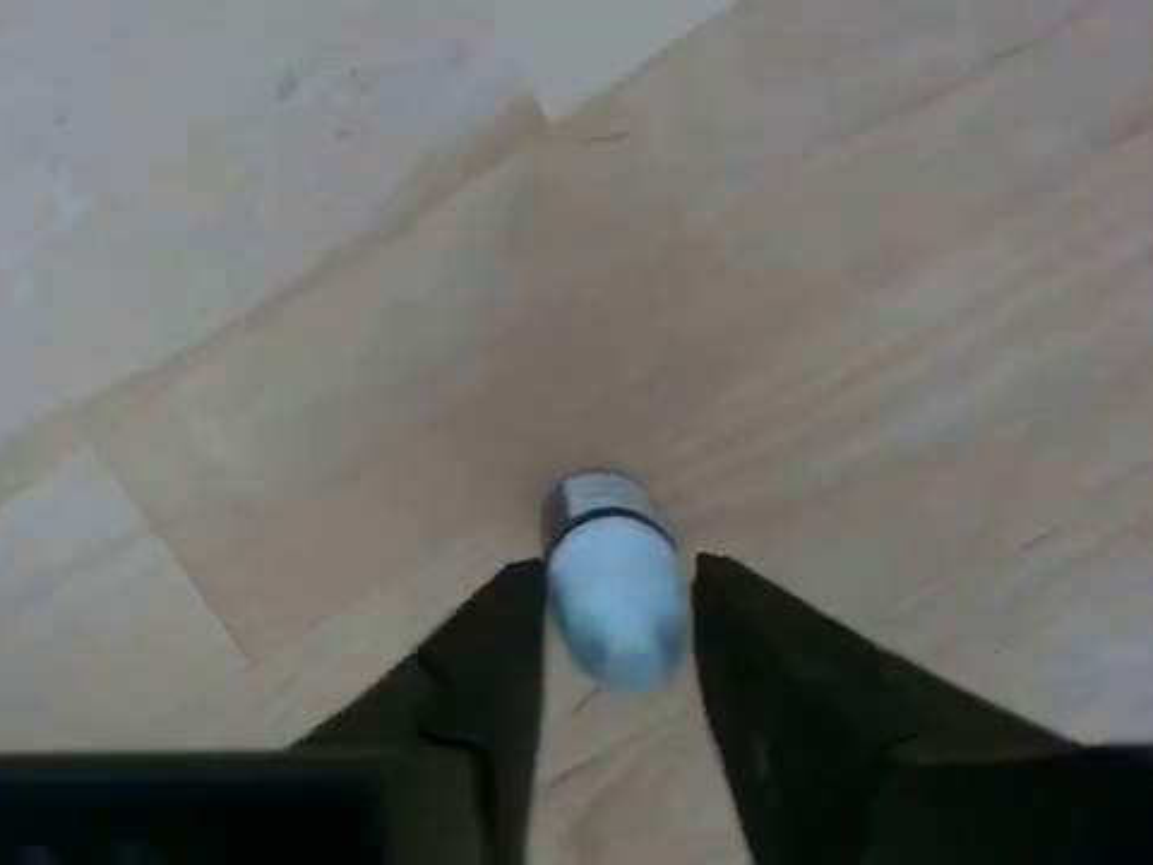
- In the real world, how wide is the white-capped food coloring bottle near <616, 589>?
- 1.6 centimeters
